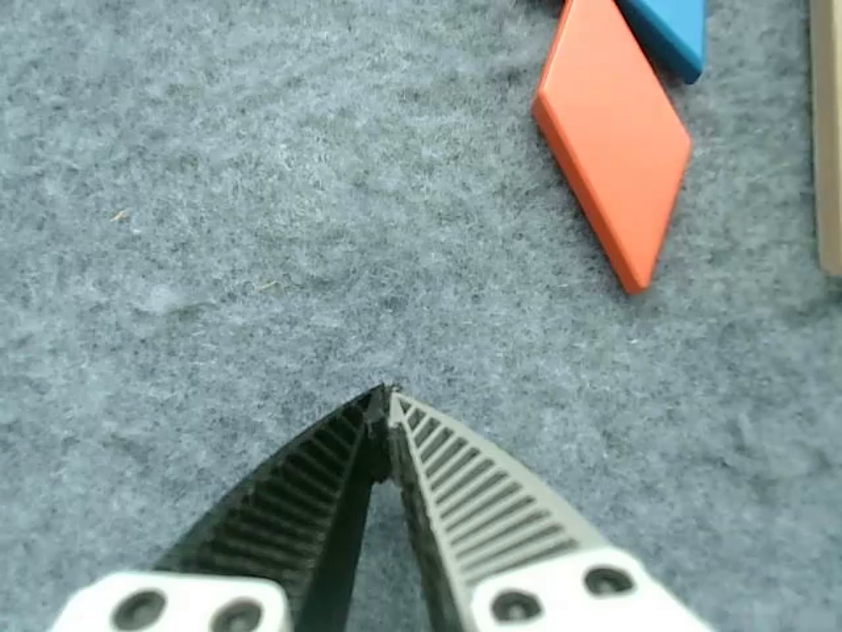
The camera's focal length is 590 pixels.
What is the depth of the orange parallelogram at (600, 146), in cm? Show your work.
True size: about 2.7 cm
Edges: (561, 168), (674, 108)
Size in pixels = sqrt((674 - 561)^2 + (168 - 108)^2) = 128 px
Depth = focal length * true size / size in pixels = 590 * 2.7 / 128 = 12.4 cm
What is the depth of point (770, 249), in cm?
13.1
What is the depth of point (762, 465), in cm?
12.6
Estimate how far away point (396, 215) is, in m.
0.137
